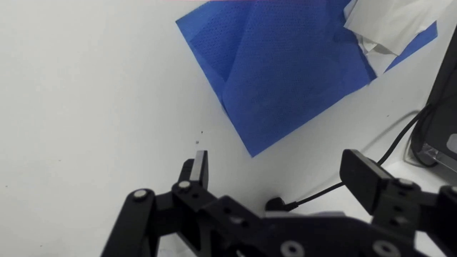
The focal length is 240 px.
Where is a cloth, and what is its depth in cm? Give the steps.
Pixel: (280, 56)
Endpoints: (213, 88), (343, 16)
Size in the image = sqrt((343 - 213)^2 + (88 - 16)^2) = 149 px
Actual size ≈ 20.5 cm
Depth = focal length * actual size / size in the image = 240 * 20.5 / 149 = 33.0 cm
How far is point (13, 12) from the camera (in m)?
0.22
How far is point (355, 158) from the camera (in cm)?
14.5
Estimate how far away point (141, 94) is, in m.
0.30
